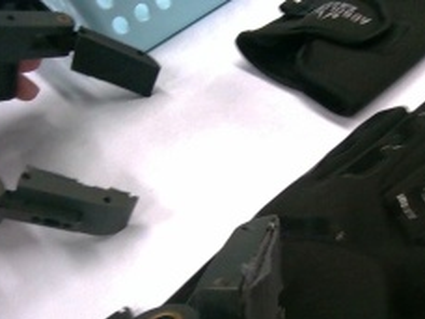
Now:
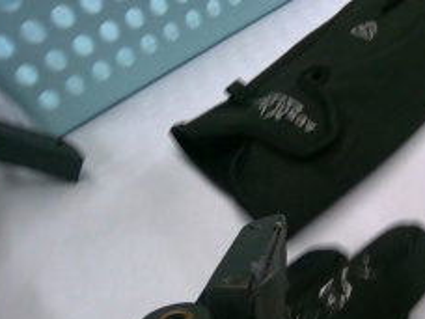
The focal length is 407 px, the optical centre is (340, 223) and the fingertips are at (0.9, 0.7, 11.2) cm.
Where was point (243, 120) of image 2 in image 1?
[303, 23]
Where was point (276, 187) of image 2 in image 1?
[342, 70]
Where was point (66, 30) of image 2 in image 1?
out of view
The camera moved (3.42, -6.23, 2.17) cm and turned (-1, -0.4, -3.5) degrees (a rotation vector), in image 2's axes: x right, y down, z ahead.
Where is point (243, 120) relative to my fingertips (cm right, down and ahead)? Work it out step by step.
Match in image 1: (303, 23)
Lens distortion: small
Corrected for the turn = (303, 23) rotated by (1, 0.4, 3.5) degrees = (318, 12)
Parallax in y = 12 - 120 = -108 px
Pixels from centre = 12 - 223 = -211 px
Depth = (focal length * move down - pixels from centre * move ahead) / parallax = (407 * (-6.23) - (-211) * 2.17) / (-108) = (-2535.61 - (-457.87)) / (-108) = -2077.74 / (-108) = 19.2 cm
Right of the camera = (x - centre x) * depth / focal length = (243 - 340) * 19.2 / 407 = -4.6 cm
Down from the camera = (y - centre y) * depth / focal length = (120 - 223) * 19.2 / 407 = -4.9 cm
From the fingertips = (right, down, depth) - fingertips = (-4.6, -4.9, 19.2) - (0.9, 0.7, 11.2) = (-5.5, -5.6, 8.0) cm
Would closing now pinch that exact spot? no
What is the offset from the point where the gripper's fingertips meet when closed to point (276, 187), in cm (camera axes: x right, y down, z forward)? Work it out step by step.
Match in image 1: (342, 70)
Lens distortion: small
Corrected for the turn = (342, 70) rotated by (1, 0.4, 3.5) degrees = (354, 62)
Parallax in y = 62 - 187 = -125 px
Pixels from centre = 62 - 223 = -161 px
Depth = (focal length * move down - pixels from centre * move ahead) / parallax = (407 * (-6.23) - (-161) * 2.17) / (-125) = (-2535.61 - (-349.37)) / (-125) = -2186.24 / (-125) = 17.5 cm
Right of the camera = (x - centre x) * depth / focal length = (276 - 340) * 17.5 / 407 = -2.8 cm
Down from the camera = (y - centre y) * depth / focal length = (187 - 223) * 17.5 / 407 = -1.5 cm
From the fingertips = (right, down, depth) - fingertips = (-2.8, -1.5, 17.5) - (0.9, 0.7, 11.2) = (-3.7, -2.2, 6.3) cm
Would closing now pinch that exact spot? no
